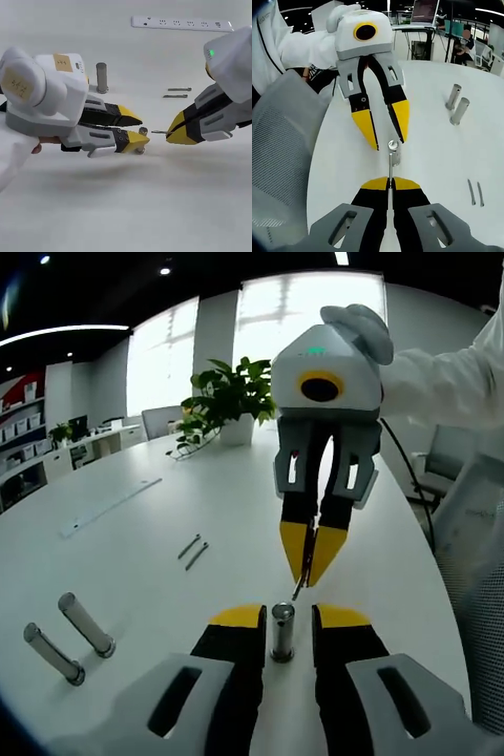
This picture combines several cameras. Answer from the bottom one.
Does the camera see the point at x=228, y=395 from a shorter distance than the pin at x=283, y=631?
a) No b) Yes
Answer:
a)
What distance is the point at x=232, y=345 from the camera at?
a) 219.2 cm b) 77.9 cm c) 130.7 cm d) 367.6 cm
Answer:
a)
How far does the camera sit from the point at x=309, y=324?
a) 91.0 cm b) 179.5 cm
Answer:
b)
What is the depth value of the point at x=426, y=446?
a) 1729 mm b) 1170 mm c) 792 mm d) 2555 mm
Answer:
a)
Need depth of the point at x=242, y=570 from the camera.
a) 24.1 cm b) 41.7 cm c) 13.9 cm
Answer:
a)
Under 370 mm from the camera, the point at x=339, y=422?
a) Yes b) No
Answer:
a)
